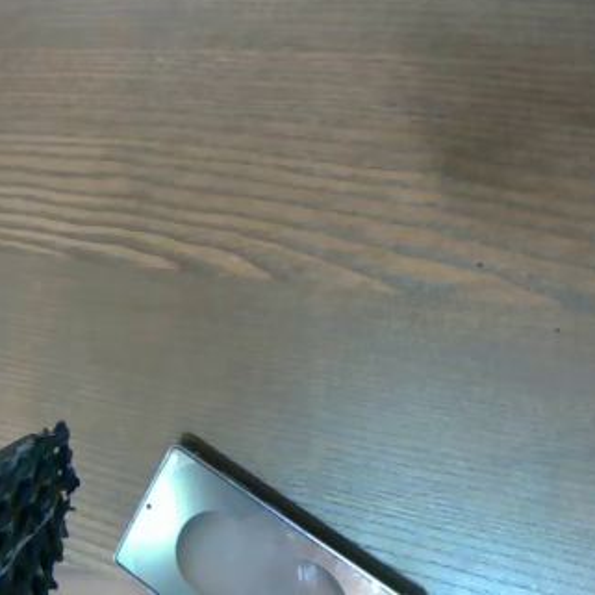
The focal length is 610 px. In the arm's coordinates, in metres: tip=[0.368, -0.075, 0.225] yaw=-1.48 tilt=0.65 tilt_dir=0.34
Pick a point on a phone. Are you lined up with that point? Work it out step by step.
Phone: at (245, 540)
Spot straight below the gripper: (437, 400)
Error right in the image ≈ -0.104 m
Error up in the image ≈ -0.077 m
Image right, in the arm's axes = (cos(yaw), sin(yaw)) = (cos(-1.48), sin(-1.48)) = (0.091, -0.996)
Image up, in the arm's axes = (-sin(yaw), cos(yaw)) = (0.996, 0.091)
Move = error right * image right + error up * image up = -0.104 * (0.091, -0.996) + (-0.077) * (0.996, 0.091) = (-0.086, 0.097) m
Target = tip + move = (0.368, -0.075) + (-0.086, 0.097) = (0.282, 0.022) m
Length of the move = sqrt((-0.086)^2 + 0.097^2) = 0.130 m
Lined up (within 0.02 m)? 0.130 >= 0.02, so no
